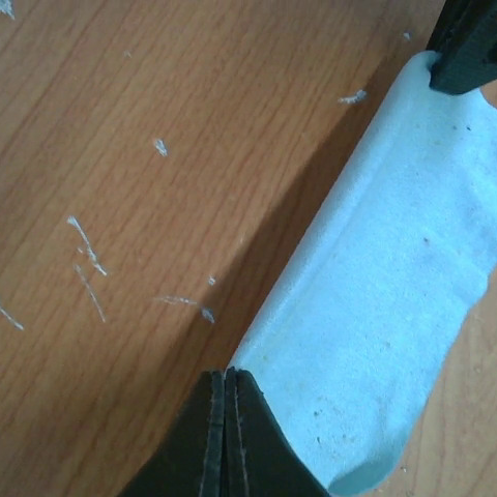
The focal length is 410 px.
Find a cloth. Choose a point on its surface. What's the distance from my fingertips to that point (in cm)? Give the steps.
Where the fingertips would meet: pixel (223, 398), depth ≈ 9.5 cm
Cloth: pixel (351, 335), depth ≈ 10.9 cm
Forward = object depth - fingertip depth = 10.9 - 9.5 = 1.4 cm
Right of the fingertips ≈ 3.5 cm
Down from the fingertips ≈ -1.2 cm
Distance = √(forward² + right² + down²) = √(1.4² + 3.5² + (-1.2)²) = 4.0 cm
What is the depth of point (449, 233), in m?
0.12
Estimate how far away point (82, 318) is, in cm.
11.5
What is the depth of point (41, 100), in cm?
12.5
